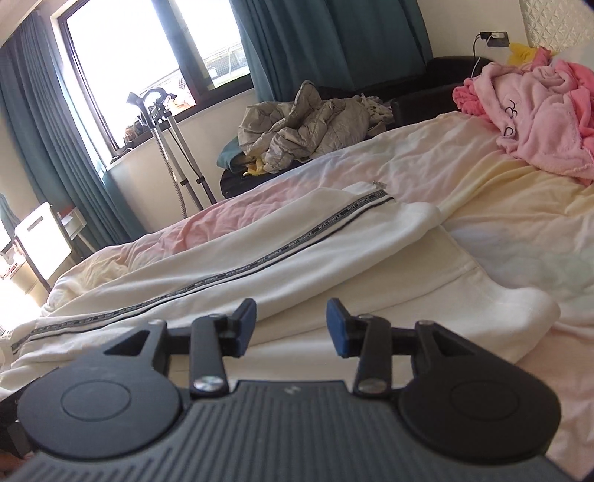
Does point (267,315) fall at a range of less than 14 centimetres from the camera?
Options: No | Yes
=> No
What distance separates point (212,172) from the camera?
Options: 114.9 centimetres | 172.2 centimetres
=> 172.2 centimetres
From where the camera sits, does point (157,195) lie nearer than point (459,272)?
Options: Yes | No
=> No
